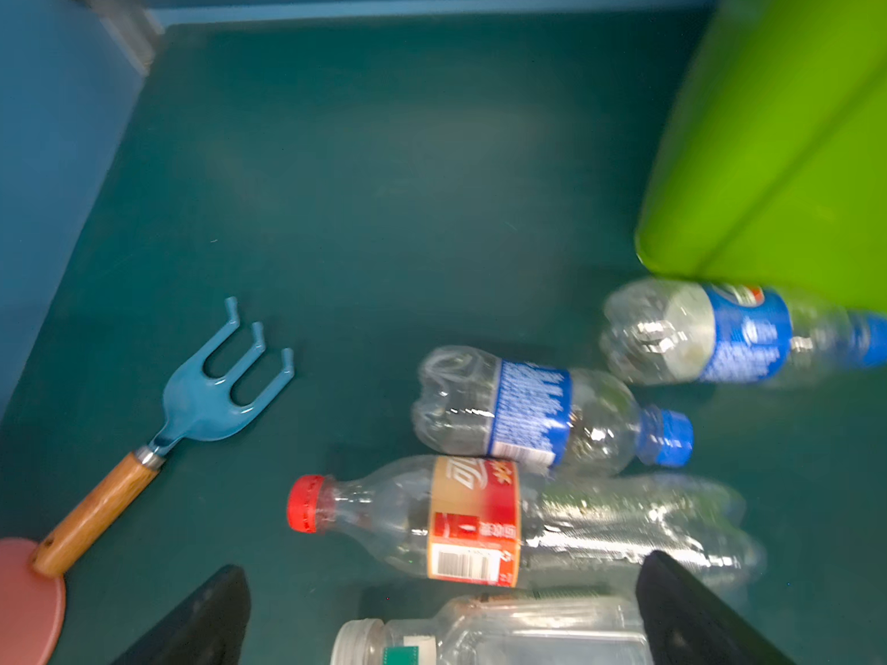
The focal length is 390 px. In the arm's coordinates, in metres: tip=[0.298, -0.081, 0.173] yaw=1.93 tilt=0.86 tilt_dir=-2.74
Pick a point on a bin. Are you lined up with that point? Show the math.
Bin: pixel (813, 160)
Going straight down, the gripper lands at: (442, 547)
Error right in the picture ≈ 0.168 m
Error up in the picture ≈ 0.149 m
Picture right, in the arm's axes = (cos(yaw), sin(yaw)) = (cos(1.93), sin(1.93)) = (-0.352, 0.936)
Picture up, in the arm's axes = (-sin(yaw), cos(yaw)) = (-0.936, -0.352)
Move = error right × picture right + error up × picture up = 0.168 × (-0.352, 0.936) + 0.149 × (-0.936, -0.352) = (-0.199, 0.105) m
New position = tip + move = (0.298, -0.081) + (-0.199, 0.105) = (0.099, 0.024) m
Distance to move = √((-0.199)² + 0.105²) = 0.225 m
Lined up (within 0.02 m)? 0.225 ≥ 0.02, so no
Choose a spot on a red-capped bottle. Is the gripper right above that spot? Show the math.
Red-capped bottle: pixel (475, 522)
Going straight down, the gripper lands at: (442, 547)
Error right in the picture ≈ 0.017 m
Error up in the picture ≈ 0.011 m
Picture right, in the arm's axes = (cos(yaw), sin(yaw)) = (cos(1.93), sin(1.93)) = (-0.352, 0.936)
Picture up, in the arm's axes = (-sin(yaw), cos(yaw)) = (-0.936, -0.352)
Move = error right × picture right + error up × picture up = 0.017 × (-0.352, 0.936) + 0.011 × (-0.936, -0.352) = (-0.016, 0.012) m
New position = tip + move = (0.298, -0.081) + (-0.016, 0.012) = (0.282, -0.069) m
Distance to move = √((-0.016)² + 0.012²) = 0.02000 m
Lined up (within 0.02 m)? 0.02000 ≥ 0.02, so no
